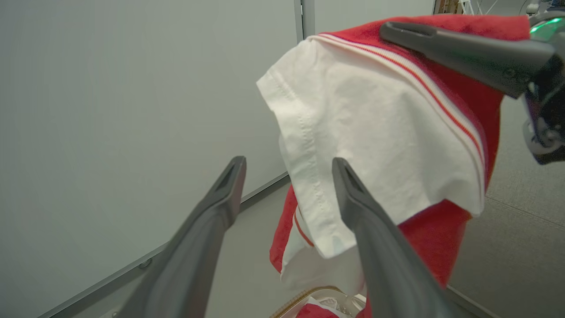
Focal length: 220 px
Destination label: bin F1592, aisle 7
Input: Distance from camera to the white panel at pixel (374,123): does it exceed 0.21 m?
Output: Nope.
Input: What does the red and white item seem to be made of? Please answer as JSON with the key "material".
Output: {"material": "fabric"}
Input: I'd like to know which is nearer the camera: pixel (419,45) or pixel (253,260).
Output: pixel (419,45)
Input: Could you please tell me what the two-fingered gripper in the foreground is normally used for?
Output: It is normally used for grasping and holding objects.
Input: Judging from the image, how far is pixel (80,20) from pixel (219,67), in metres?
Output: 0.283
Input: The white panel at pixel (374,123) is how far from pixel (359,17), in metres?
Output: 0.915
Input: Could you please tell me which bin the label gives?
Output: Bin F1592
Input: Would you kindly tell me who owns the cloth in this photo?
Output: I'm sorry, but the photo can't show who owns the cloth.
